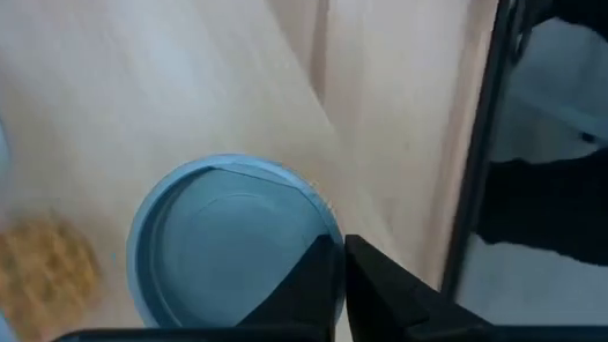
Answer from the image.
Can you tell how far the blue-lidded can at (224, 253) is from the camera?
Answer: 11.6 cm.
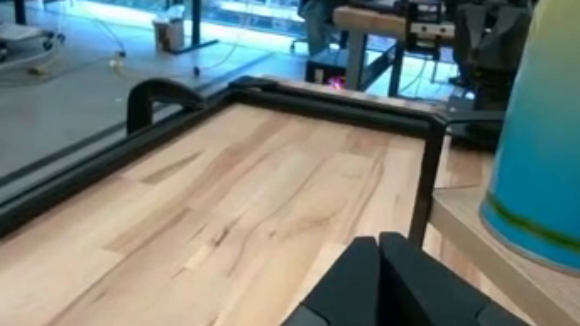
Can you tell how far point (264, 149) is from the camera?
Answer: 65.7 cm.
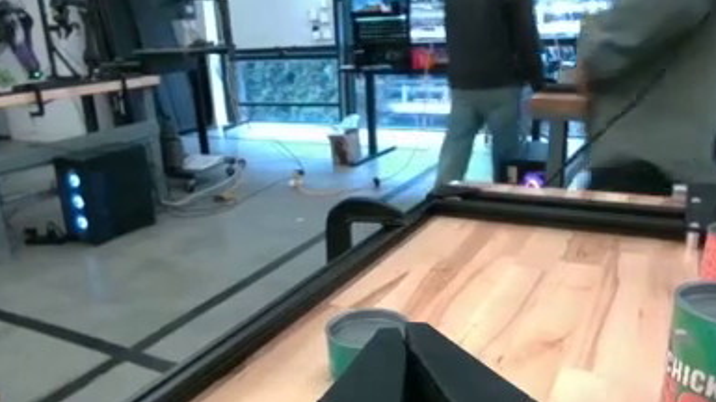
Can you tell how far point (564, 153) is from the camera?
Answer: 217.3 cm.
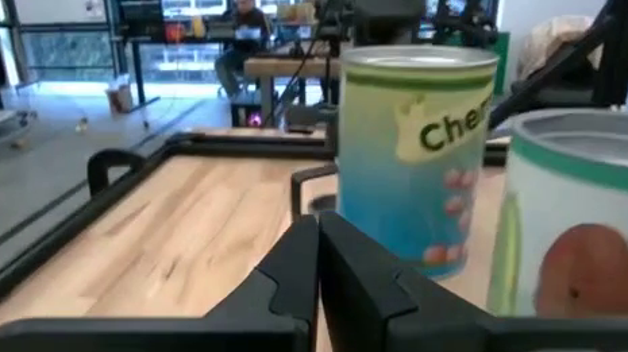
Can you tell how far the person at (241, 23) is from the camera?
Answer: 433.4 cm.
